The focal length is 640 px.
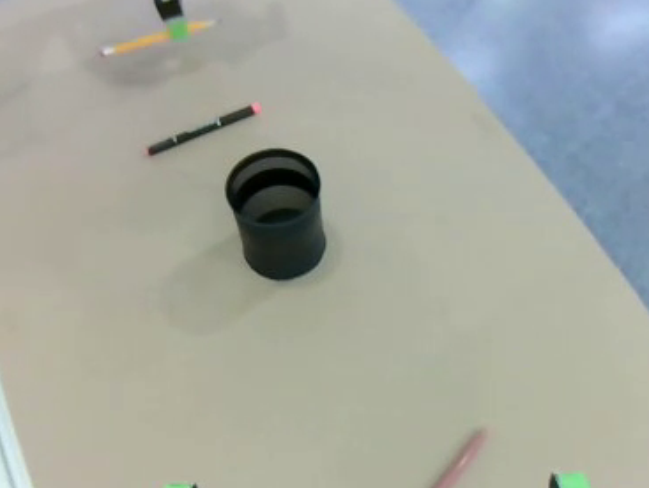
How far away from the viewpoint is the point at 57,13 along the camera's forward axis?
33.79 inches

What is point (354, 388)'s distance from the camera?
55.5 centimetres

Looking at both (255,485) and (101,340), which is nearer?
(255,485)

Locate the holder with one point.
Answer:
(276,213)

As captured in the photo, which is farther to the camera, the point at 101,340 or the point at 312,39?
the point at 312,39

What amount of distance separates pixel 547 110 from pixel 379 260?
1578 mm

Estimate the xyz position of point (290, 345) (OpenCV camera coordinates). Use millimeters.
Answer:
(-31, 92, 580)

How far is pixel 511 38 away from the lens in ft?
7.082

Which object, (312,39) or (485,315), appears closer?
(485,315)

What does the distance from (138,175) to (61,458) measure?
314 millimetres

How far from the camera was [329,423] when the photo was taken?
54.0 centimetres

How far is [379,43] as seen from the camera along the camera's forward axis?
30.70 inches

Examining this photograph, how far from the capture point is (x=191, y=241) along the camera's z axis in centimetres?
64.3

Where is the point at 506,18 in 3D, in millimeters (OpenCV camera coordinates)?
(657, -847, 2217)

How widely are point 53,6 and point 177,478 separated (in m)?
0.720

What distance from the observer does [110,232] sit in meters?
0.654

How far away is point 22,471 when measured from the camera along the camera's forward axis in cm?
65.3

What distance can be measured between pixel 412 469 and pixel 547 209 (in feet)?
1.004
